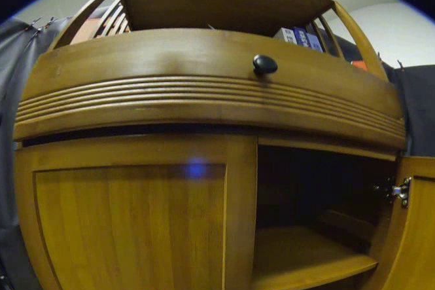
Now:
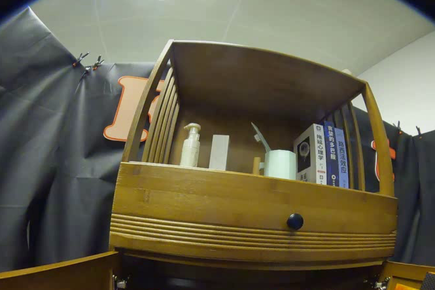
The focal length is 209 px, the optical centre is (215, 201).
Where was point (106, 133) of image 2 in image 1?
hidden
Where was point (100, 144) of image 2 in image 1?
hidden
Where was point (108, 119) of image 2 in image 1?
hidden
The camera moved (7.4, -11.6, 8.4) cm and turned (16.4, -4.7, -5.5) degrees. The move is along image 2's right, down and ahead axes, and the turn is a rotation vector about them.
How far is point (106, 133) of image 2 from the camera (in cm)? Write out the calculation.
Same point in image 1: hidden, so can't triangulate
Depth ≈ 62.6 cm
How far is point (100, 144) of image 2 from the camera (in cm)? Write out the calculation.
Same point in image 1: hidden, so can't triangulate
Depth ≈ 61.9 cm
